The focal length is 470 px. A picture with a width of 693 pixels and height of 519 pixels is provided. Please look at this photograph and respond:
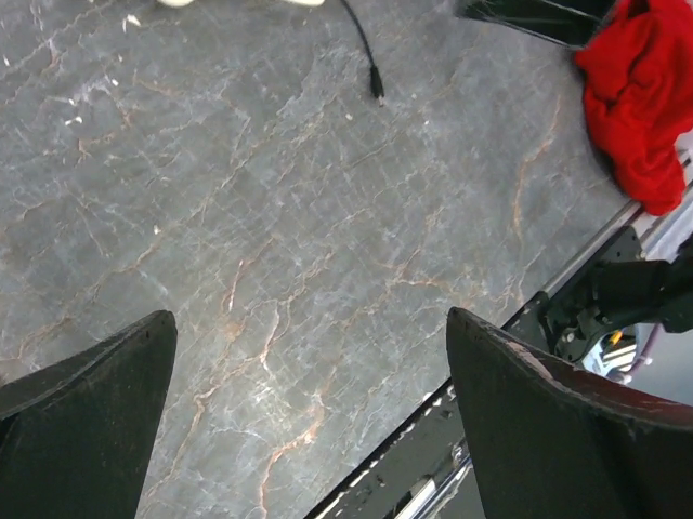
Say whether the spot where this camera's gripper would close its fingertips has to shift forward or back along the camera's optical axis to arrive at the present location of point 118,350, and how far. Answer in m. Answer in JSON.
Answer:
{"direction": "back", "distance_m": 0.046}

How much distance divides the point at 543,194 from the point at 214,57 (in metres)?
0.34

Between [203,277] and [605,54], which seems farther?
[605,54]

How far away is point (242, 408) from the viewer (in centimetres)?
29.2

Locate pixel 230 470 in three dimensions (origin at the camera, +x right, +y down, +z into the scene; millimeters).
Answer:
(-73, 131, 285)

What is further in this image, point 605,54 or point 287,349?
point 605,54

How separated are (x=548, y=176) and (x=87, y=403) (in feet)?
1.61

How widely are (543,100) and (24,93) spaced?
461mm

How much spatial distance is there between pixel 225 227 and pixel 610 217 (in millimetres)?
453

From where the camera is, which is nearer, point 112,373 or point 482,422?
point 112,373

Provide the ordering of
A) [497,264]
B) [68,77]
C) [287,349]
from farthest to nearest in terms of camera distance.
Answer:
[497,264]
[287,349]
[68,77]

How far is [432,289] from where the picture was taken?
0.39 metres

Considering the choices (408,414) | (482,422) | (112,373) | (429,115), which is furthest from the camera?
(429,115)

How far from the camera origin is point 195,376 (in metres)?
0.28

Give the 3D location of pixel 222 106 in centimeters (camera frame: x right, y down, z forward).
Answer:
(-8.1, -10.0, 30.0)

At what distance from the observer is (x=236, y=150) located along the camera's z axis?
0.996 ft

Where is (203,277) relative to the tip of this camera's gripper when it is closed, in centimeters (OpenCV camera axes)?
(-7.7, -0.8, 13.6)

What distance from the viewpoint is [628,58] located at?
0.51 m

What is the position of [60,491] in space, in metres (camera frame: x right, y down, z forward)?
(-0.050, 0.040, 0.077)

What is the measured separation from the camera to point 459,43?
432 mm

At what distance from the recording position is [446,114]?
1.362 feet

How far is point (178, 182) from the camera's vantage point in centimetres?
28.1

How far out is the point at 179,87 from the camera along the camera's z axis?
0.28m

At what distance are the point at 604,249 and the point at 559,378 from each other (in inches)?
19.68

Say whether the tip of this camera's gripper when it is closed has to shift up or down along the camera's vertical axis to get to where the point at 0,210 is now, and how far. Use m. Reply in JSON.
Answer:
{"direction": "up", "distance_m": 0.045}

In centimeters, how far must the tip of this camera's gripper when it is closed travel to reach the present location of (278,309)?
16.7

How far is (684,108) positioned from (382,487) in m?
0.51
